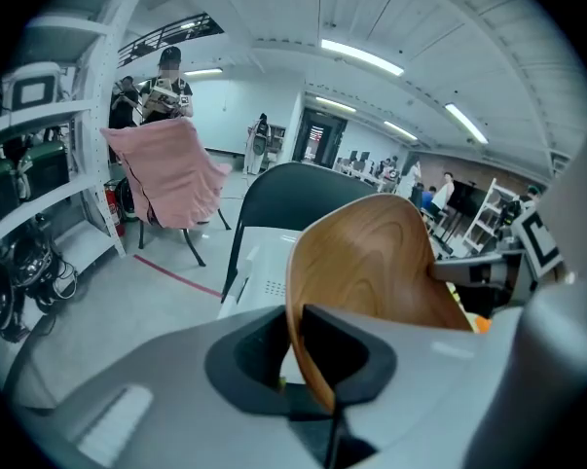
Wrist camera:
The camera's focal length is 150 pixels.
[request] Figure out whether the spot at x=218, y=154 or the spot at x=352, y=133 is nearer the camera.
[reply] spot at x=218, y=154
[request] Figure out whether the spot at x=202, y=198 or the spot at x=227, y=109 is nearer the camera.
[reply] spot at x=202, y=198
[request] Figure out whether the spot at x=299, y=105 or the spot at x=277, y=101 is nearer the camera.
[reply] spot at x=277, y=101
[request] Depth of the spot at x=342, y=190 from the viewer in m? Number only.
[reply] 0.37
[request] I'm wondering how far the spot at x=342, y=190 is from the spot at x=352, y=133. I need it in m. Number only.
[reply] 5.78
